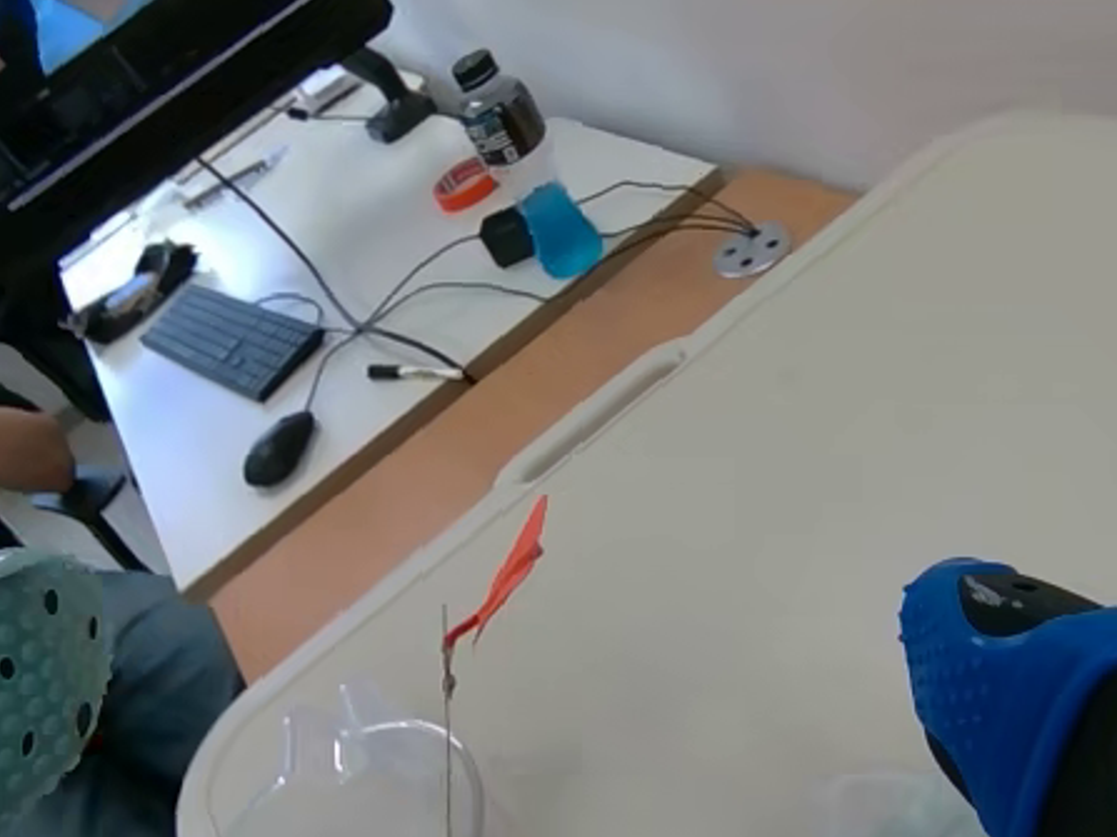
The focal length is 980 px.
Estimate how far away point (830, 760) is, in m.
0.330
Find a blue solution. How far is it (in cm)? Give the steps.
Location: (568, 243)
Endpoints: (540, 189), (581, 271)
Apparent size = sqrt((581 - 540)**2 + (271 - 189)**2) = 92 px
Physical size ~ 8.9 cm
Distance from the camera = focal length * physical size / apparent size = 980 * 8.9 / 92 = 94.8 cm
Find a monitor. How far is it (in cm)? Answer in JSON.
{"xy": [23, 101], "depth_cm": 111.7}
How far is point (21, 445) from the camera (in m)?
1.284
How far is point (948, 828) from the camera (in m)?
0.301
